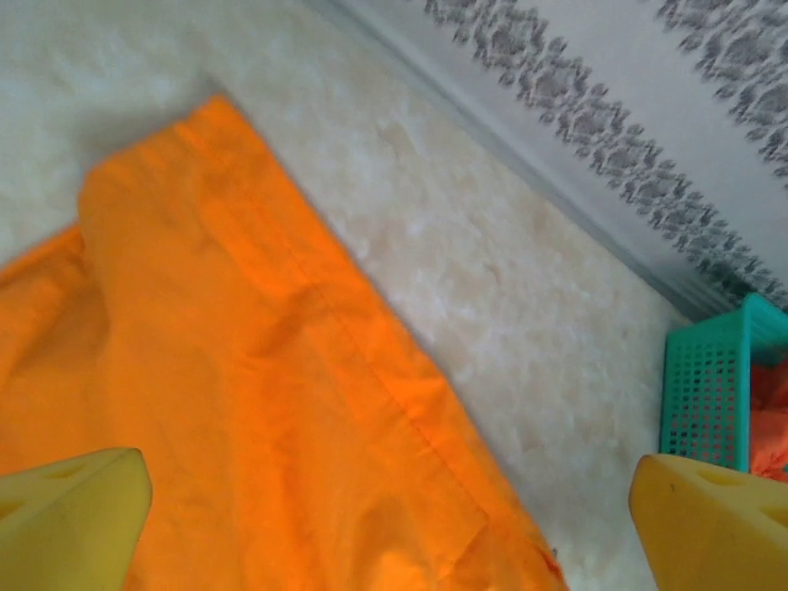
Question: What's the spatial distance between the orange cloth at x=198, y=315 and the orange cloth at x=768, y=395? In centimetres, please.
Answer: 67.2 centimetres

